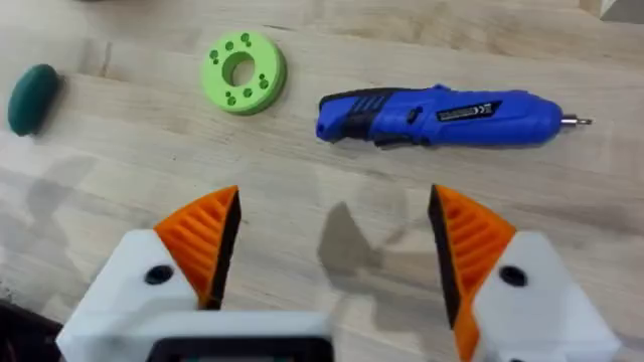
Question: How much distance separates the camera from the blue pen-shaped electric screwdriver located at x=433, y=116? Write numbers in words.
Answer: thirty-one centimetres

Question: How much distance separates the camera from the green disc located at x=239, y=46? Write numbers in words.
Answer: thirty-eight centimetres

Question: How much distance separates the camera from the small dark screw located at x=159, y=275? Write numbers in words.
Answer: fifteen centimetres

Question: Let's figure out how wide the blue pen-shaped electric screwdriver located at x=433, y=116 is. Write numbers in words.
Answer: four centimetres

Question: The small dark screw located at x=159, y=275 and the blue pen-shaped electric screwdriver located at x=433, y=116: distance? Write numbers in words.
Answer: twenty-four centimetres

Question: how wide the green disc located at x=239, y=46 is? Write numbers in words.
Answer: nine centimetres

